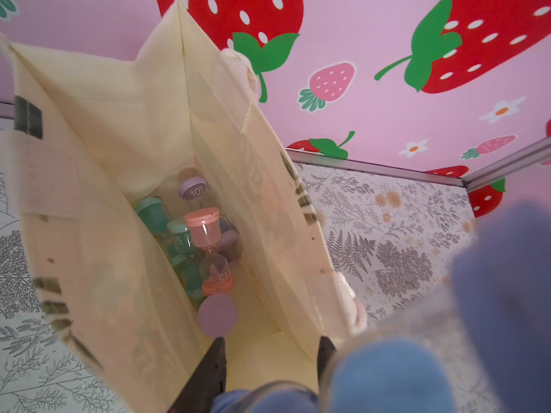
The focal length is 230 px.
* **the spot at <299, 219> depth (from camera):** 16 centimeters
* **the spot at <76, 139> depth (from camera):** 16 centimeters
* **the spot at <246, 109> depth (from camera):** 16 centimeters
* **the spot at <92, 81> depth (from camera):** 14 centimeters
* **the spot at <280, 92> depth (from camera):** 36 centimeters
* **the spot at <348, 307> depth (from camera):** 13 centimeters
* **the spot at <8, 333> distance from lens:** 26 centimeters
